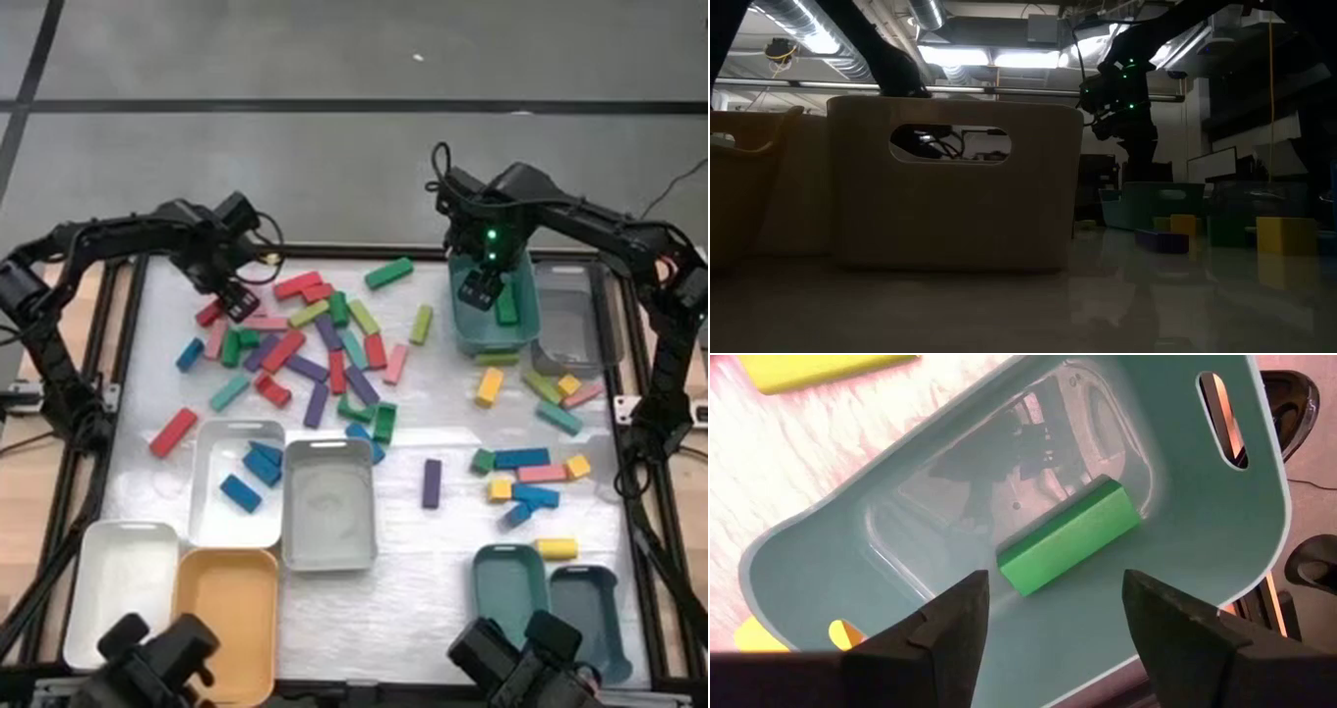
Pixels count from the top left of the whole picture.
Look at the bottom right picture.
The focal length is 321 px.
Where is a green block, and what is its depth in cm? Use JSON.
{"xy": [1068, 546], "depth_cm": 20.2}
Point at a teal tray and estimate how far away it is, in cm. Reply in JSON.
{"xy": [1229, 552], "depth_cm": 15.4}
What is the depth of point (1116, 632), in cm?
17.0
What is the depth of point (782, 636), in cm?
12.5
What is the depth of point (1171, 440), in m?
0.177
